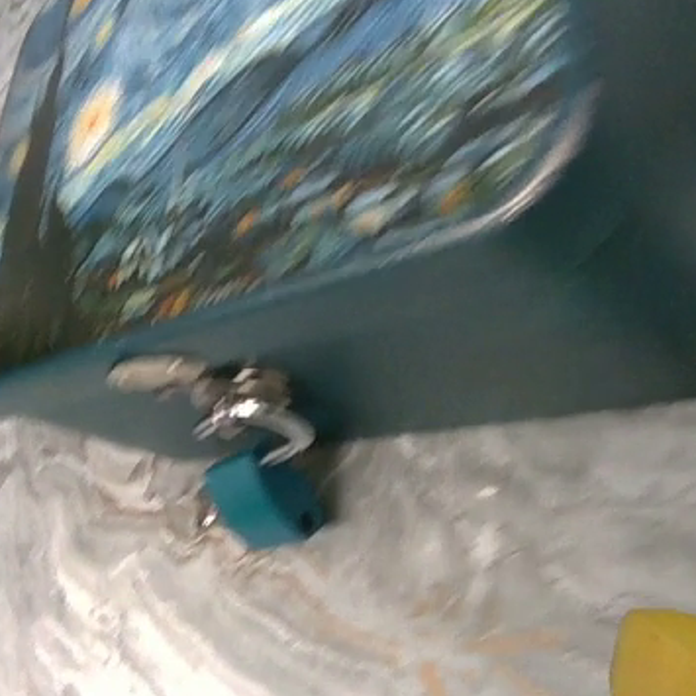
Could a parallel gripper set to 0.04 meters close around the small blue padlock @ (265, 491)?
yes

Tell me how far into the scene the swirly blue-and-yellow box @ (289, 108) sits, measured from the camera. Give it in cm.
11.9 centimeters

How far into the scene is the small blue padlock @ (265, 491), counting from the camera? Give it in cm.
17.4 centimeters

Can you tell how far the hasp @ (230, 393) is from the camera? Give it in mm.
147 millimeters

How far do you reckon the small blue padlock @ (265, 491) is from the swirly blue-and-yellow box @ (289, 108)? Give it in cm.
8.8 centimeters

